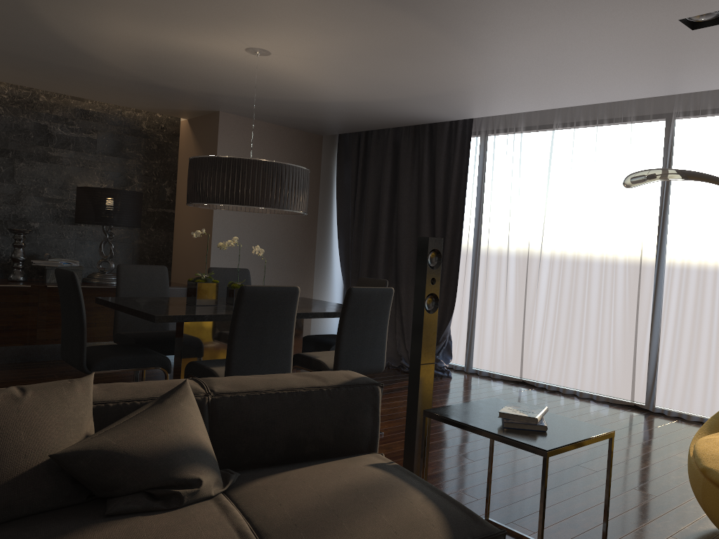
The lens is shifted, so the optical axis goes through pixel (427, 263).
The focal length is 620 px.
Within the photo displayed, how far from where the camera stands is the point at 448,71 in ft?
14.5

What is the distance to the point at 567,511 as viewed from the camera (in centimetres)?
297

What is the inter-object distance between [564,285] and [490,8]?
9.82ft

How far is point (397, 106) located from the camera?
5.55 m

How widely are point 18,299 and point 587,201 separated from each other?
200 inches

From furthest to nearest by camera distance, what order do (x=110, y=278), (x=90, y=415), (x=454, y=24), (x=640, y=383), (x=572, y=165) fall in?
(x=110, y=278) > (x=572, y=165) > (x=640, y=383) > (x=454, y=24) > (x=90, y=415)

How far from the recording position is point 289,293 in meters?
3.41

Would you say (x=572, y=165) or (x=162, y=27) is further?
(x=572, y=165)

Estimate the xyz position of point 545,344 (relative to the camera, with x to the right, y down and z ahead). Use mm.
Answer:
(1105, 762, 5764)

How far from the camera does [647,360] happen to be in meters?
5.11

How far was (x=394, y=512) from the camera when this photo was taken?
1.82m

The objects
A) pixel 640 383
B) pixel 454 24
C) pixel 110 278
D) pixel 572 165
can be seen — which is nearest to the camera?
pixel 454 24

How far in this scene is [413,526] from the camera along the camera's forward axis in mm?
1768

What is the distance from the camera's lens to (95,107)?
6.35m

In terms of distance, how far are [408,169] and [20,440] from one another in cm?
533

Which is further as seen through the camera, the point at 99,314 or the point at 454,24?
the point at 99,314

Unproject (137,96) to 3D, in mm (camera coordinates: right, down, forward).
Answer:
(-2744, -1583, 5858)

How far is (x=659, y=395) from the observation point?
5073 millimetres

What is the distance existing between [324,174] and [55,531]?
6.07 m

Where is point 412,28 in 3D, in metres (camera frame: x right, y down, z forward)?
(-0.09, -1.37, 3.60)

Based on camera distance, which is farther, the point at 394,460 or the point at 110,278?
the point at 110,278

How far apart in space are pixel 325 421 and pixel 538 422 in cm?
81

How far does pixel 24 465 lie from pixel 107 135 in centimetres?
565
